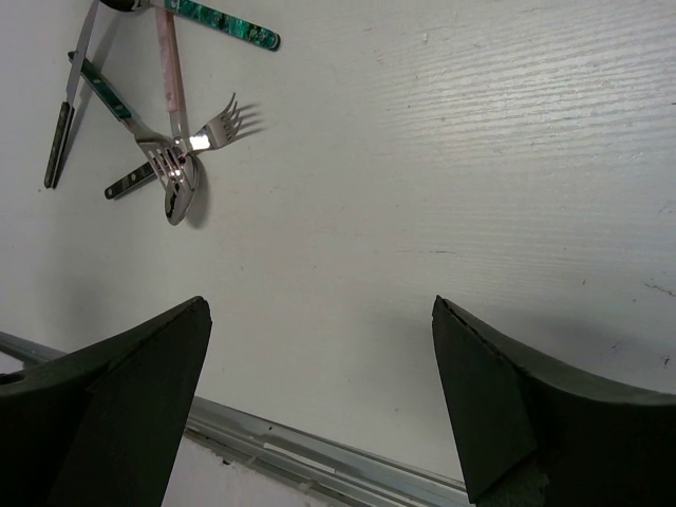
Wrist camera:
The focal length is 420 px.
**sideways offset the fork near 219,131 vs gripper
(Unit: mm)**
93 millimetres to the left.

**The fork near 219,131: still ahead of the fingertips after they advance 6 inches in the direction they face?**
Yes.

